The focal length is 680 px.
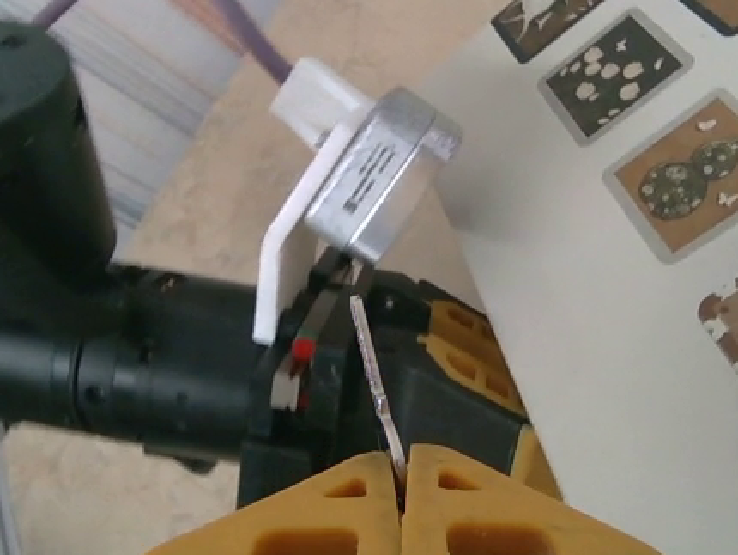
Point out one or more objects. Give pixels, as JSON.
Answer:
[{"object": "key", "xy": [376, 382]}]

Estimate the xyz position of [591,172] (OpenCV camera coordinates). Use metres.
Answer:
(0.065, -0.030, 0.192)

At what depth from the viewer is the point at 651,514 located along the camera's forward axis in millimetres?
142

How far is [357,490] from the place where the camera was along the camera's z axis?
0.08 m

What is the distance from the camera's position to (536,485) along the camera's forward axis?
18.0 centimetres

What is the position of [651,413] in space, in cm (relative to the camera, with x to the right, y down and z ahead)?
(6.3, 3.0, 14.9)

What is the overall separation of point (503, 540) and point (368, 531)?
0.049 ft

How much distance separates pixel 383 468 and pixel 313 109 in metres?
0.14

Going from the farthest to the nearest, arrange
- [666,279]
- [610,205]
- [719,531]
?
1. [610,205]
2. [666,279]
3. [719,531]

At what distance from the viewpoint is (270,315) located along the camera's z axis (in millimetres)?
186

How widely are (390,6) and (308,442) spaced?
41.8 centimetres

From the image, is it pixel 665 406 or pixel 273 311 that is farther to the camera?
pixel 273 311

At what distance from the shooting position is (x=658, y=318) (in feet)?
0.52

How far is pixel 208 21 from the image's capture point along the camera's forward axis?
0.71m

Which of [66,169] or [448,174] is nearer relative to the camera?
[66,169]

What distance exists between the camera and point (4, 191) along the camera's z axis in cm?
15.7

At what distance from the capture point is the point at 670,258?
16.2 cm

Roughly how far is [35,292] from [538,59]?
0.565 feet
